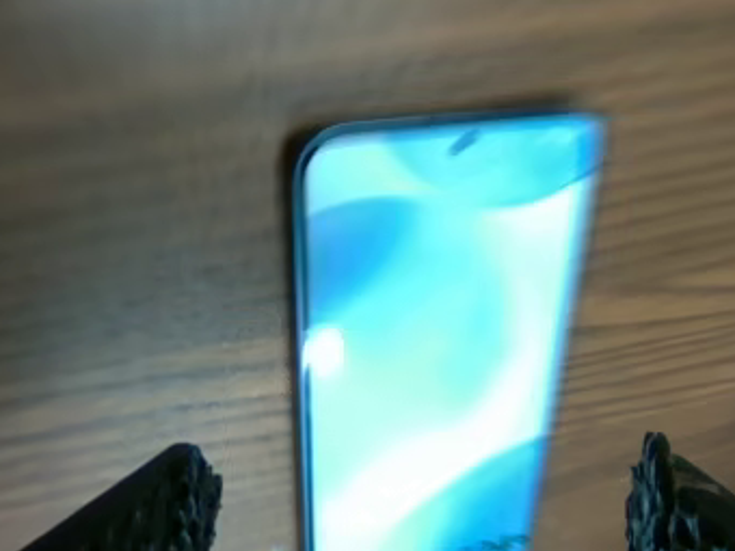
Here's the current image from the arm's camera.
**Question:** The phone seen at (442, 202) closer than 0.031 m to the fingertips?
**Answer:** No.

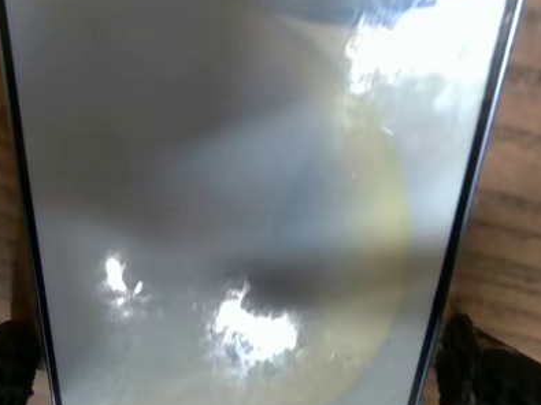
**Question:** The phone seen at (252, 80) closer than 0.08 m to the fingertips?
**Answer:** Yes.

